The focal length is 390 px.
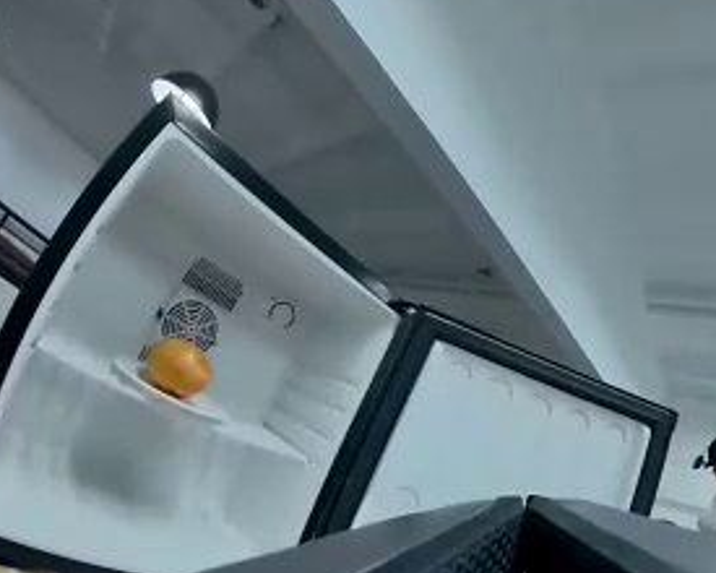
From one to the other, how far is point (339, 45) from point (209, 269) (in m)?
1.174

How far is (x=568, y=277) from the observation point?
91.70 inches

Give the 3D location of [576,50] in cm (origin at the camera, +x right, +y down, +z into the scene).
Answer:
(125.8, -154.5, 200.6)

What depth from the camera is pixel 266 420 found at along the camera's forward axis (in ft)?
2.099

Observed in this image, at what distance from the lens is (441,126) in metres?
1.615

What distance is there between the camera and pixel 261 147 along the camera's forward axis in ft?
13.051

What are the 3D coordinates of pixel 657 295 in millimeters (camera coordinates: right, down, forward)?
(3074, 82, 3282)

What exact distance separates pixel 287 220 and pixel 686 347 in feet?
16.034

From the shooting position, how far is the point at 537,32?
6.320ft

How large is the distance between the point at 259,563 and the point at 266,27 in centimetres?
325.2

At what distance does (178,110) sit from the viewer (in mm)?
414

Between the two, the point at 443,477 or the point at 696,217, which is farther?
the point at 696,217

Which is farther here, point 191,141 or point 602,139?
point 602,139

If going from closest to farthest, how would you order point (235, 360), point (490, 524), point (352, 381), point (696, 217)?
point (490, 524)
point (352, 381)
point (235, 360)
point (696, 217)

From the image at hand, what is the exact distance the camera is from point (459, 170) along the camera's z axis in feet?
5.526

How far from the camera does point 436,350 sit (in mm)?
519

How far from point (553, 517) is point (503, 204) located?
1991 mm

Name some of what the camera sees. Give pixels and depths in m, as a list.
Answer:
- orange food (175,371): 0.511 m
